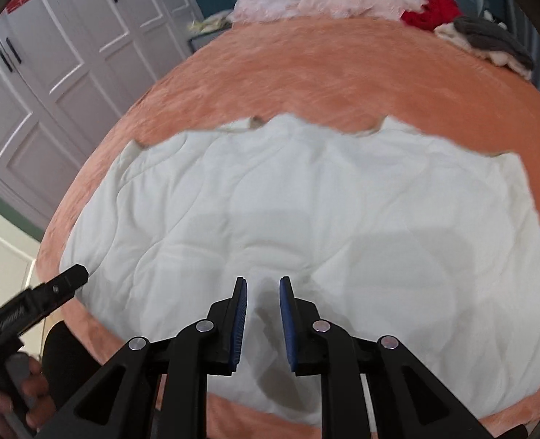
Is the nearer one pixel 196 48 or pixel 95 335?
pixel 95 335

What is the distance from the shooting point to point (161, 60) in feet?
3.911

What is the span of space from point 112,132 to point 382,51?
2.569 feet

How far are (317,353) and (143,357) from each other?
0.058m

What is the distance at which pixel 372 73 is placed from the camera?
35.6 centimetres

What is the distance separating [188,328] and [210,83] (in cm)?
57.3

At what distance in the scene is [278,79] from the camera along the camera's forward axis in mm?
404

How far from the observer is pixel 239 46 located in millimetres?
644

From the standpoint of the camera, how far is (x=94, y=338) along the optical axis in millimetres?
195

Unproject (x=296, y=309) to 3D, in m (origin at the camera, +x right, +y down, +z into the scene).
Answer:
(0.011, 0.037, 0.087)

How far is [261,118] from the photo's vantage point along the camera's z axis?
1.096 ft

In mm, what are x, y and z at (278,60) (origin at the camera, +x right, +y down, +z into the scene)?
(26, -409, 473)

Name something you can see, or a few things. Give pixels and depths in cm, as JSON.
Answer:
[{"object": "orange cover", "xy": [298, 75], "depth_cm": 39.8}]

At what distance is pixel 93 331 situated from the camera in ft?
0.653

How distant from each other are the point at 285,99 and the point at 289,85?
58 millimetres

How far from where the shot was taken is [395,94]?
0.303 meters

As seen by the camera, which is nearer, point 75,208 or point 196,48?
point 75,208
